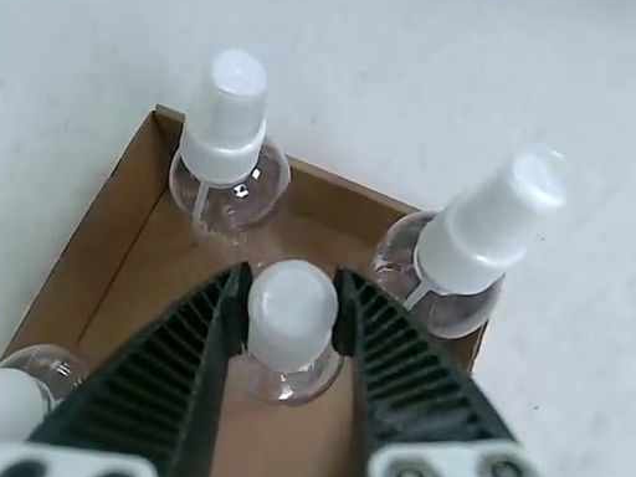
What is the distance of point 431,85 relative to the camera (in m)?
0.300

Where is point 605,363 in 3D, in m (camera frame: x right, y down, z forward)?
(0.129, 0.056, 0.259)

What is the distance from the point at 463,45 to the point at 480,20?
0.77 inches

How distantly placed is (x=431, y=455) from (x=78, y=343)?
0.677 feet

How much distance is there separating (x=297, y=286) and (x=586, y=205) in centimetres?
20.2

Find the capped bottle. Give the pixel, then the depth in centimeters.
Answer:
(291, 319), 13.1 centimeters

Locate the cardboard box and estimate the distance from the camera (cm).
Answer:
(112,236), 24.3 cm

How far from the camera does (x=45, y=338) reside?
0.724 ft

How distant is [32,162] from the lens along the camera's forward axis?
0.906 feet

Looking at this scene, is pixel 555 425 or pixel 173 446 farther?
pixel 555 425

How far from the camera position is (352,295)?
4.99 inches

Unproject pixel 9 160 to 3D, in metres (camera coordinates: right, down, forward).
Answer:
(-0.155, -0.039, 0.276)

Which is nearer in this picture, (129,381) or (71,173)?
(129,381)

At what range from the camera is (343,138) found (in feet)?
0.945

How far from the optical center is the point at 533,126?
293 mm

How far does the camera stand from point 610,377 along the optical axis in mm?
257

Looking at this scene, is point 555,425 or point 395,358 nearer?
point 395,358

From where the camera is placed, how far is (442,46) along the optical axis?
307 millimetres

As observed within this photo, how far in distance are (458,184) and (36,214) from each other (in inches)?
8.17
